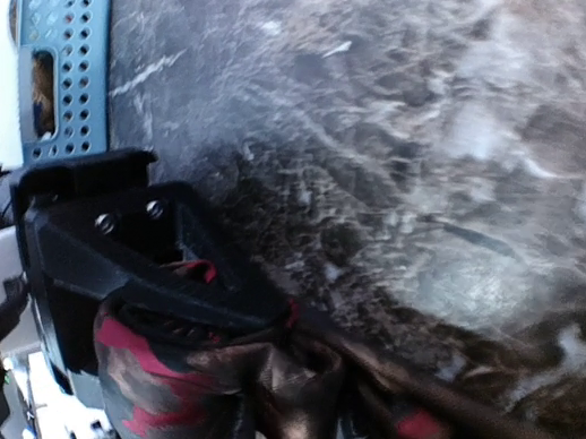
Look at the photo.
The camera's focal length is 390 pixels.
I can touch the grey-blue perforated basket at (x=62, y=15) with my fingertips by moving two hundred millimetres to the left, one hundred twenty-eight millimetres up and two hundred forty-nine millimetres forward.
